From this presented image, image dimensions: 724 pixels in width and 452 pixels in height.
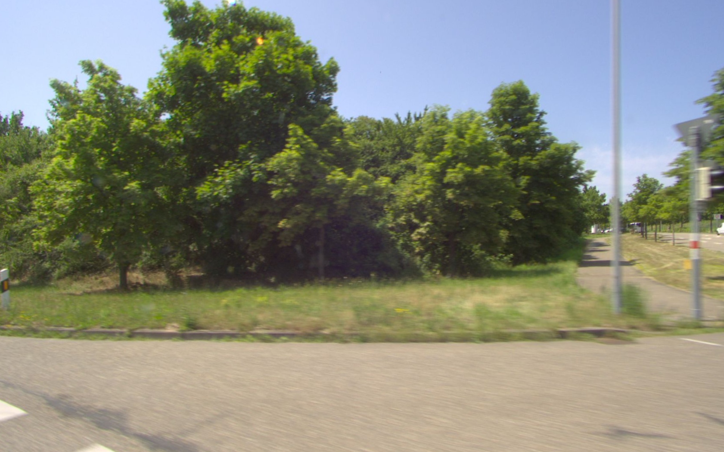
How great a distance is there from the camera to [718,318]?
8.51m

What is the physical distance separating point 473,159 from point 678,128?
9460mm

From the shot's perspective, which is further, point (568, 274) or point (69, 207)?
point (568, 274)

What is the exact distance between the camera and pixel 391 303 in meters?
8.03

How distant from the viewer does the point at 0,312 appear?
8.25m

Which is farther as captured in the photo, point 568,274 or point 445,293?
point 568,274

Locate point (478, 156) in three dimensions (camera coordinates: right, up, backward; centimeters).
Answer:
(500, 286, -1833)

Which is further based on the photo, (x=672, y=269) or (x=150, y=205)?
(x=672, y=269)

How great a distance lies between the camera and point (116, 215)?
43.8ft

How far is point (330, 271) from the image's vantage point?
18652 mm

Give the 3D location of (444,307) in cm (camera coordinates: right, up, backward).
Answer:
(155, -147, -787)

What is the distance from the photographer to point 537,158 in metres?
24.0

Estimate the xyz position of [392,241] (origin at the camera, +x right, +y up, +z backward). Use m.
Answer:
(1.50, -0.75, -20.82)

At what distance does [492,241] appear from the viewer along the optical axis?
1893 cm

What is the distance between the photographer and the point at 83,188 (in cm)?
1272

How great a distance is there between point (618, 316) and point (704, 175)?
3323 mm

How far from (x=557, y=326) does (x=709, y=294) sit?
322 inches

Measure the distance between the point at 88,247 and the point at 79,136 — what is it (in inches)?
135

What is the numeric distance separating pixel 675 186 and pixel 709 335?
10368 mm

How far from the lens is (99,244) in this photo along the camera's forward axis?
16739 millimetres

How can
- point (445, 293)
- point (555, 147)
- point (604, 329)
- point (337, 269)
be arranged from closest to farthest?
1. point (604, 329)
2. point (445, 293)
3. point (337, 269)
4. point (555, 147)

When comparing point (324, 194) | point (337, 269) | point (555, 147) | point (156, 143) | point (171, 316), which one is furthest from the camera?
point (555, 147)

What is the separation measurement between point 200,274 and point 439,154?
11.3m
